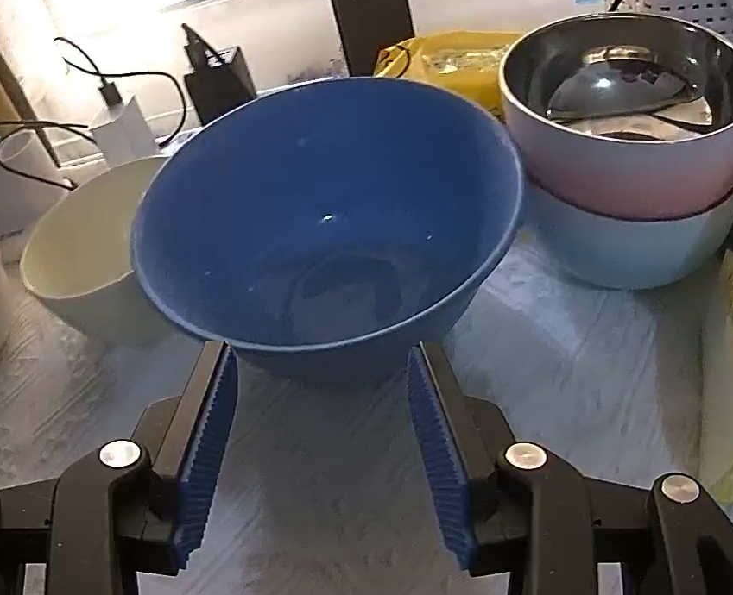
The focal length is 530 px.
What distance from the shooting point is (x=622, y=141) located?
0.16 meters

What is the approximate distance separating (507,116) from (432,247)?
81 mm

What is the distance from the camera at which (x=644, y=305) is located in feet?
0.77

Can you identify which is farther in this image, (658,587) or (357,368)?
(357,368)

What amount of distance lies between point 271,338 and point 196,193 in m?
0.08

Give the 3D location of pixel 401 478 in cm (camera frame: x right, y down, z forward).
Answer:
(1.5, 7.5, 21.1)

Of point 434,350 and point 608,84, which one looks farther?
point 608,84

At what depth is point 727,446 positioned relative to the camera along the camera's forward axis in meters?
0.15

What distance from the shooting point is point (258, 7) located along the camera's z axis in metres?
1.60

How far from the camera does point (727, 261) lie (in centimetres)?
18.3

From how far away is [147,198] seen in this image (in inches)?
8.63

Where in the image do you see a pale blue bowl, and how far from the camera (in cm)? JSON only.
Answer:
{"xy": [630, 238], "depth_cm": 19.2}

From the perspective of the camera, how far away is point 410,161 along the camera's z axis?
25.8 centimetres

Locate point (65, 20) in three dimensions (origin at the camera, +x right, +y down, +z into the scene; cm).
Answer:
(-113.8, -101.9, 157.0)

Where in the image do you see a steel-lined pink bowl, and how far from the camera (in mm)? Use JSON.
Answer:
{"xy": [630, 122], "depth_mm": 207}

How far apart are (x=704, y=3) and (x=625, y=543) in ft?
0.96

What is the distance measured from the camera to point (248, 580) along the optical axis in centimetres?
19.1

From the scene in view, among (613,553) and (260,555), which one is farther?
(260,555)

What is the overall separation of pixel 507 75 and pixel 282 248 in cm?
14.6
